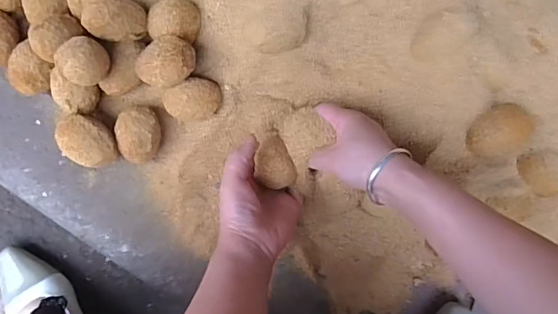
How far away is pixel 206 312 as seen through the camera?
344 millimetres

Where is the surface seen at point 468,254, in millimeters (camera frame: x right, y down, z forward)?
(146, 75, 346)

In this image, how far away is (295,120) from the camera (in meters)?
0.456

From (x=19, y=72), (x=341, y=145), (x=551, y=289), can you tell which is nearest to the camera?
(x=551, y=289)

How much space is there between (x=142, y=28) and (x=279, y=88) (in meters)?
0.158

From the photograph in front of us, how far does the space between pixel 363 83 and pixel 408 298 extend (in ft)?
0.851

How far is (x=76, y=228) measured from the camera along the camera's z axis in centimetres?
51.5

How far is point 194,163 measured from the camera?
0.511 metres

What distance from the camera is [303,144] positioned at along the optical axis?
444 millimetres

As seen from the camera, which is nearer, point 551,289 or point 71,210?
point 551,289

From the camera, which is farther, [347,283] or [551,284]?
[347,283]

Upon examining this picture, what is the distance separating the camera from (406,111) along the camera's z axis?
47.6cm

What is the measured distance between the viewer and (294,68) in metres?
0.481

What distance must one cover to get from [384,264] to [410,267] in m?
0.045

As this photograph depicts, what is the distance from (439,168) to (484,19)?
15.5 centimetres

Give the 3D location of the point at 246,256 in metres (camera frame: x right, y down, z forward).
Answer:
(-0.028, 0.086, 0.388)

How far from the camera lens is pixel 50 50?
0.446 meters

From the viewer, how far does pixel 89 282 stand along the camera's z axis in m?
0.614

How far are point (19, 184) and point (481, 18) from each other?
52.5 cm

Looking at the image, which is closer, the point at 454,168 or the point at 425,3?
the point at 425,3

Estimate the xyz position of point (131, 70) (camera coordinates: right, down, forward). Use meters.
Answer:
(-0.157, -0.092, 0.478)

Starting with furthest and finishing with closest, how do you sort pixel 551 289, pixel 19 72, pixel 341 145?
pixel 19 72, pixel 341 145, pixel 551 289

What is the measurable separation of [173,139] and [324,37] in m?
0.204
